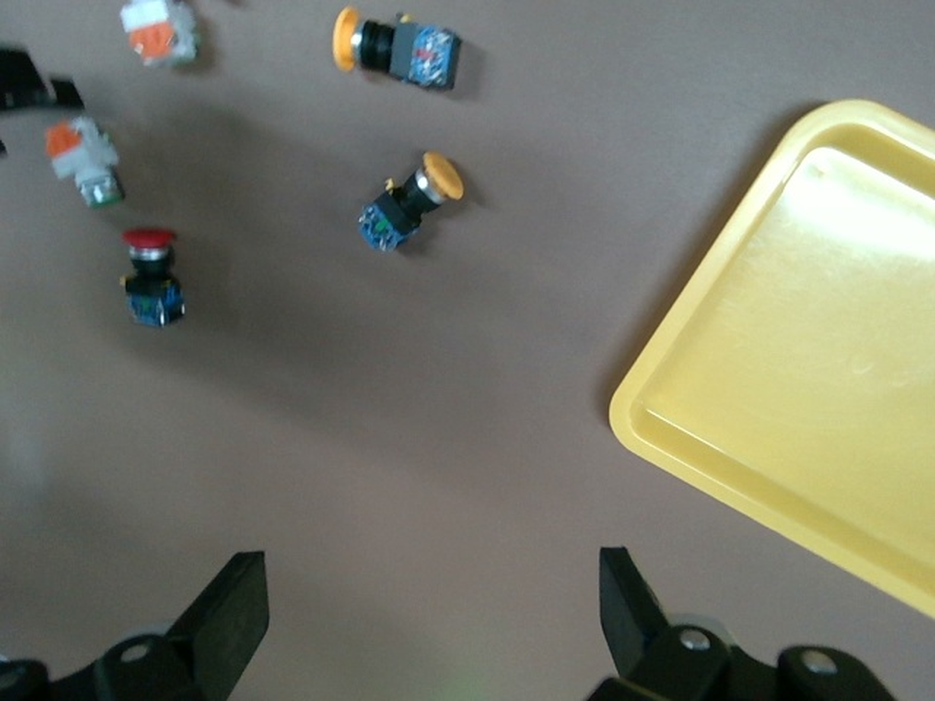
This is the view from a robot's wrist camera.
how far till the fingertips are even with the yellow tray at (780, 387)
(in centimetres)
24.3 centimetres.
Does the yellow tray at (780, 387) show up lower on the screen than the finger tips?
No.
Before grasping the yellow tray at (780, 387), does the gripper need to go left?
No.
